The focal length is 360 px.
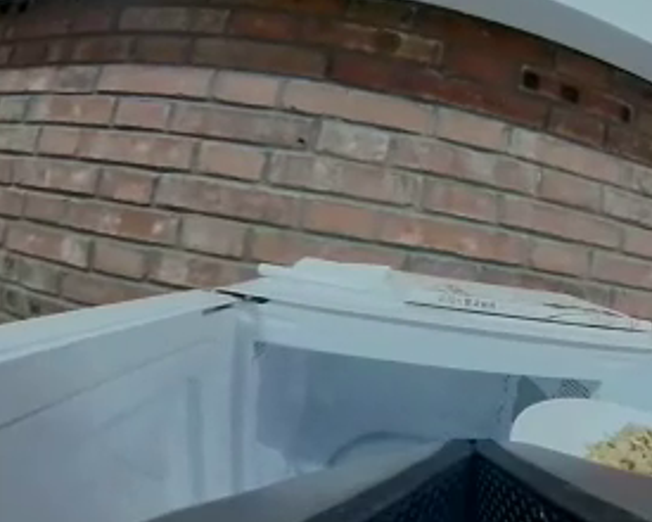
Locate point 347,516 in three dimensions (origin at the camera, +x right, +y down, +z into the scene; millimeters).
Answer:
(1, 53, 68)

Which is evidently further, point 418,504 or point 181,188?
point 181,188

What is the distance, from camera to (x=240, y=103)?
0.576 meters

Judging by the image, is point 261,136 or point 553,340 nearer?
point 553,340

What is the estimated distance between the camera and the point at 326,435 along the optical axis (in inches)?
18.09

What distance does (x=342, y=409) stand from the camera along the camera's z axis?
0.509 m

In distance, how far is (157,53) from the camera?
603mm

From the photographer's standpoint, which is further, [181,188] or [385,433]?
[181,188]

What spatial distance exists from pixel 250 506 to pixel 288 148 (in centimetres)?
54.0

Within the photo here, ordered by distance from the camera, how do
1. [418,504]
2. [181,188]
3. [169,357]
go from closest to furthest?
[418,504]
[169,357]
[181,188]

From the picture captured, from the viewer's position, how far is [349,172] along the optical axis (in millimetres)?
548

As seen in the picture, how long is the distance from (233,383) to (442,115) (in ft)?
1.555

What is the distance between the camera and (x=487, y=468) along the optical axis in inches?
3.34

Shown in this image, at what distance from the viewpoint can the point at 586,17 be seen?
353 millimetres

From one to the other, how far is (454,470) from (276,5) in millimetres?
692

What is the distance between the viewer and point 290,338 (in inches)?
10.31

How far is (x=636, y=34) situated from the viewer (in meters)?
0.330

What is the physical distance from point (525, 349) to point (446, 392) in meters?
0.285

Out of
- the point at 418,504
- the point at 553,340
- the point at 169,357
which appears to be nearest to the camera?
the point at 418,504

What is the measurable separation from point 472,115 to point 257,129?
0.340 meters

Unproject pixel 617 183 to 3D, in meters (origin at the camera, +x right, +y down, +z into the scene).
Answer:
(0.487, -0.142, 0.468)

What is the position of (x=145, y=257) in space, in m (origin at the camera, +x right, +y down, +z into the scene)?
(-0.297, -0.006, 0.612)

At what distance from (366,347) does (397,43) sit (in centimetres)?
50.3
